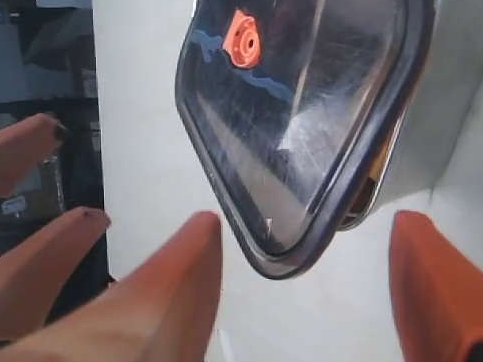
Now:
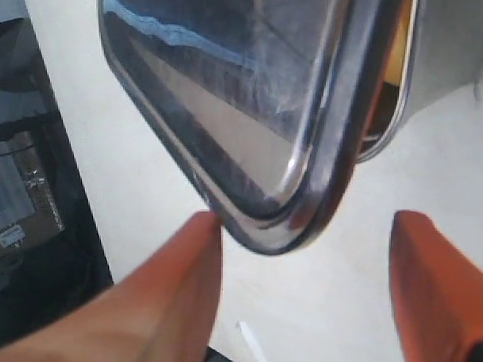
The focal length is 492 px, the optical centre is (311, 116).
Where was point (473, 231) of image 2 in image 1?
hidden
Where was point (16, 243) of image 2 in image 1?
[17, 213]
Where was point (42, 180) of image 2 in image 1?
[55, 158]
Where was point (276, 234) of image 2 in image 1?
[276, 267]
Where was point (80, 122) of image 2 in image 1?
[116, 122]
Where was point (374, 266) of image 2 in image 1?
[340, 303]
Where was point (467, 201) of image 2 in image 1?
hidden
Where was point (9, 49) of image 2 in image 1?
[55, 32]
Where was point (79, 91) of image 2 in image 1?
[123, 97]
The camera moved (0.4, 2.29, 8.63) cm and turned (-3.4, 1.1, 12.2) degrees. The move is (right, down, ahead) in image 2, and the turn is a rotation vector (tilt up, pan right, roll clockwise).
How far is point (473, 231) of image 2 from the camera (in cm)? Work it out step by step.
In image 1: hidden, so can't triangulate
Depth by eye ≈ 21.0 cm
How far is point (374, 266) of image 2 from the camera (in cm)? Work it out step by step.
In image 1: (340, 303)
Lens distortion: small
With the camera's turn undone = (340, 303) rotated by (3.4, -1.1, -12.2) degrees = (365, 261)
Shift in x = 365 - 374 = -9 px, too small to triangulate
Depth by eye ≈ 27.0 cm
